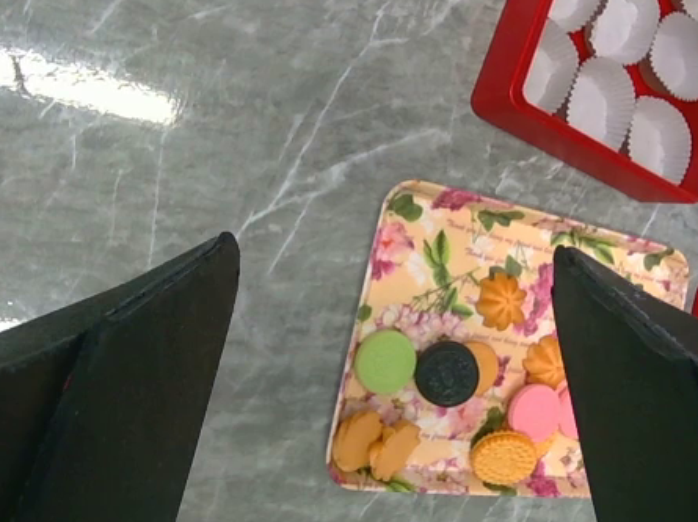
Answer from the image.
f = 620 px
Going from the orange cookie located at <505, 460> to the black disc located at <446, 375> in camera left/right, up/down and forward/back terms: 44 mm left, 68 mm up and 17 mm back.
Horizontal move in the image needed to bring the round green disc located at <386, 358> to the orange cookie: right.
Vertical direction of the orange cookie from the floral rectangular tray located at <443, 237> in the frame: down
